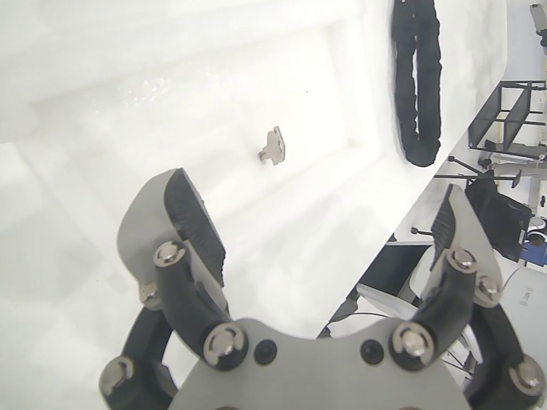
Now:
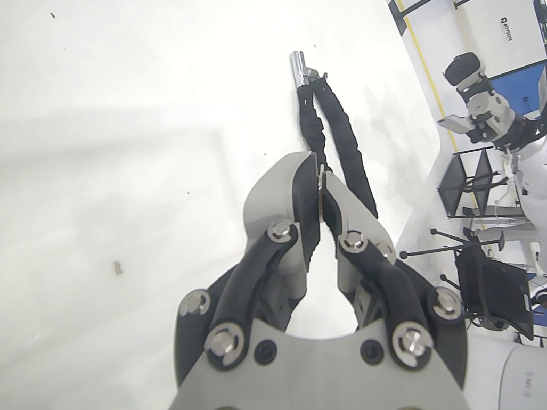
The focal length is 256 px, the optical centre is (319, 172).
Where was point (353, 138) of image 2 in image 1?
[438, 49]
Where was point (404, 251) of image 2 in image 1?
hidden
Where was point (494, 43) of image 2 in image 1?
out of view
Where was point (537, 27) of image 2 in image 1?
out of view
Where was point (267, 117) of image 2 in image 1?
[365, 11]
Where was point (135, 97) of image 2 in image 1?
out of view
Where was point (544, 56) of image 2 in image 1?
out of view
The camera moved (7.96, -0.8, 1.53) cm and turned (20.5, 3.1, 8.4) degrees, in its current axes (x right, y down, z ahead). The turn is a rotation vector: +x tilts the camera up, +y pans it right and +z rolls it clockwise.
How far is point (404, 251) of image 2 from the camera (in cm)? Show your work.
In image 1: hidden, so can't triangulate
Depth by eye ~ 194.1 cm
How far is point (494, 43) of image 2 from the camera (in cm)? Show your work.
In image 1: out of view, so can't triangulate
Depth by eye ~ 384.3 cm
